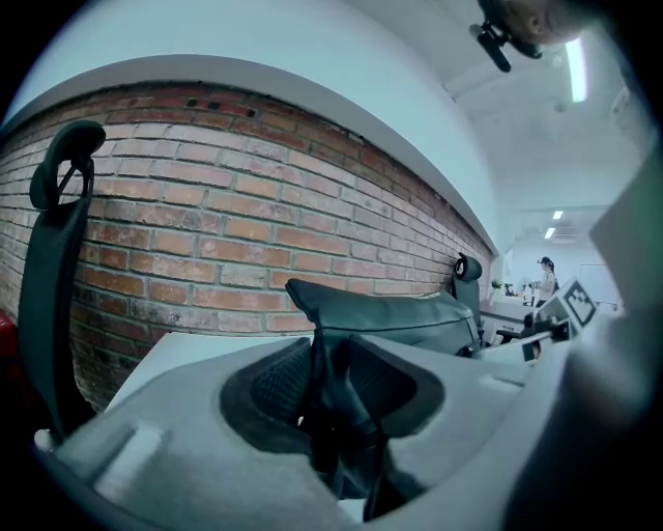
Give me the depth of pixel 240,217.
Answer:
In this image, the depth of pixel 240,217 is roughly 343 mm.
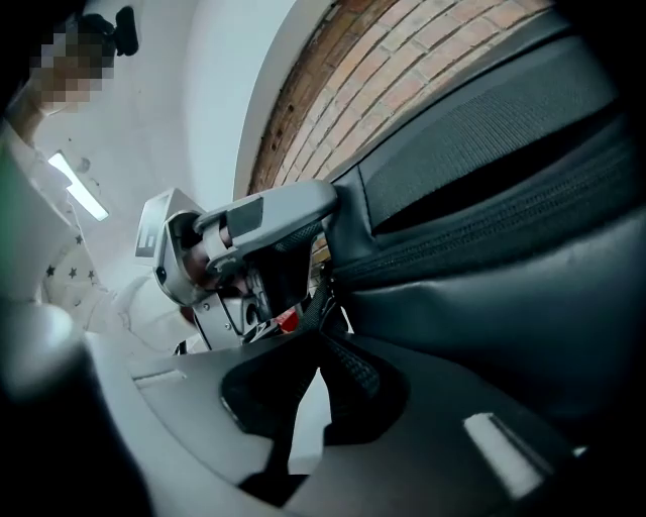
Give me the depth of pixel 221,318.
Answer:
In this image, the depth of pixel 221,318 is roughly 96 mm.
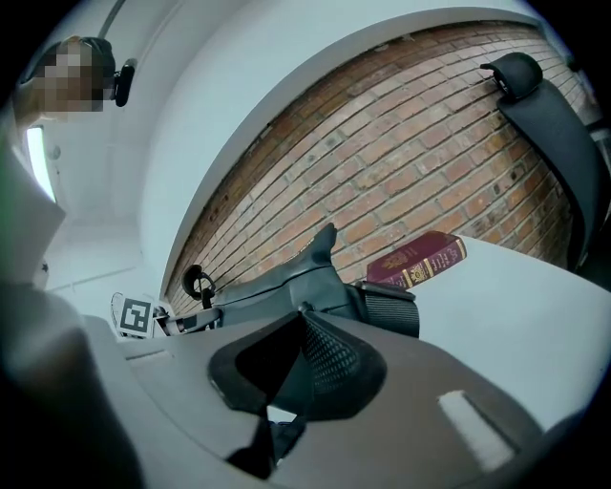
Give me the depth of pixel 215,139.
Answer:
In this image, the depth of pixel 215,139 is roughly 446 mm.
